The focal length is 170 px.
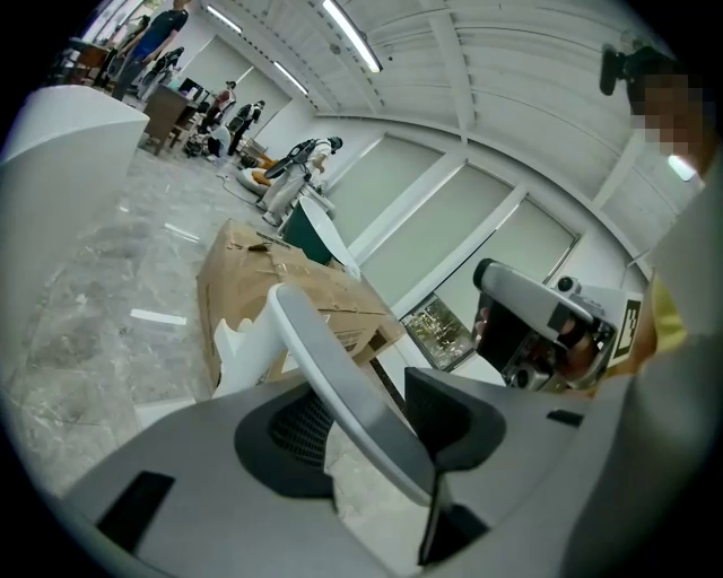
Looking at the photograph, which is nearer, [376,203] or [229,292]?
[229,292]

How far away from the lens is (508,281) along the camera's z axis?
0.095 meters

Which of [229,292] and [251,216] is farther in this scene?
[251,216]

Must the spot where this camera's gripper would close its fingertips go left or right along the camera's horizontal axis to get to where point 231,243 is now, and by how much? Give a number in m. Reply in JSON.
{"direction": "left", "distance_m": 0.586}

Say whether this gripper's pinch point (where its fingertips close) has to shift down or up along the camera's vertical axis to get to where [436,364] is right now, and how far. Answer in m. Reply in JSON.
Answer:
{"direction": "down", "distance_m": 0.742}

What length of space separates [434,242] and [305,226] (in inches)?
55.13

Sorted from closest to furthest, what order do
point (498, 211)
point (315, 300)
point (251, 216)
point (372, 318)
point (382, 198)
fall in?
point (315, 300), point (372, 318), point (498, 211), point (251, 216), point (382, 198)

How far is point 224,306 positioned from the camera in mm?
430

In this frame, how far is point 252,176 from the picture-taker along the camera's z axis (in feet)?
8.366

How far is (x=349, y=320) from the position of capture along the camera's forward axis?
543 mm

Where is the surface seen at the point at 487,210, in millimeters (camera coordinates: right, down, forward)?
(1372, -880, 1581)

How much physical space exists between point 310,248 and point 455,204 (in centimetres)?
171.7

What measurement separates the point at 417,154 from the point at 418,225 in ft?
4.446

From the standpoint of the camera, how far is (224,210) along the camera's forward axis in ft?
4.908

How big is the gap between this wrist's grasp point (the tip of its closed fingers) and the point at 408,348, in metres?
1.695

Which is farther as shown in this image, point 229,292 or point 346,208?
point 346,208

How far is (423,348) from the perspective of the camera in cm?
173.2

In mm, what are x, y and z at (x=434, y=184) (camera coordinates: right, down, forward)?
(849, -1281, 1824)

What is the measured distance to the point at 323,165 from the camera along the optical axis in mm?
2552

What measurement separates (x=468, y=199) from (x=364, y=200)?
4.775 ft

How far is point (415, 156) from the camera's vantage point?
2.185m

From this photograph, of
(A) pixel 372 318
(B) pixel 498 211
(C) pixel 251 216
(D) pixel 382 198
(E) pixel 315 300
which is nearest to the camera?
(E) pixel 315 300

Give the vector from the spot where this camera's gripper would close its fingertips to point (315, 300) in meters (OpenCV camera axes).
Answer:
(-0.133, -0.022, 0.314)

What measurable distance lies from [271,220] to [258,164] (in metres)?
2.528

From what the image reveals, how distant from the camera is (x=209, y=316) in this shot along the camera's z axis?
0.549 meters

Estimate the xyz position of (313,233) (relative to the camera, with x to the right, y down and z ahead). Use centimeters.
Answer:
(-50.6, -54.8, 159.5)

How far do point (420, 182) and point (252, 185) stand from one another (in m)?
2.827
